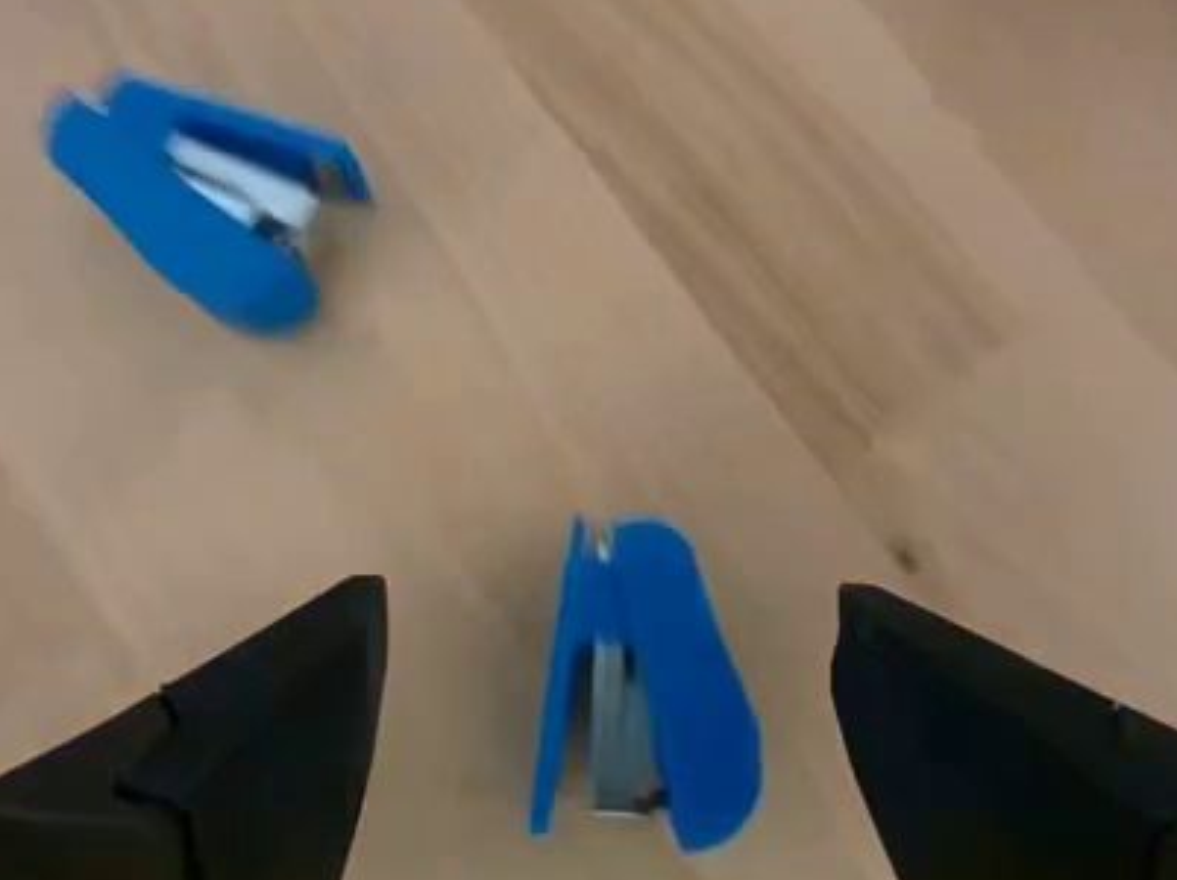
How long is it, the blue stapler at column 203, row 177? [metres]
I'd guess 0.036 m.
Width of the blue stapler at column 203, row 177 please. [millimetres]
I'd put it at 23 mm.
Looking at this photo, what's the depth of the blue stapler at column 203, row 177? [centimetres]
The blue stapler at column 203, row 177 sits about 12.5 cm away.
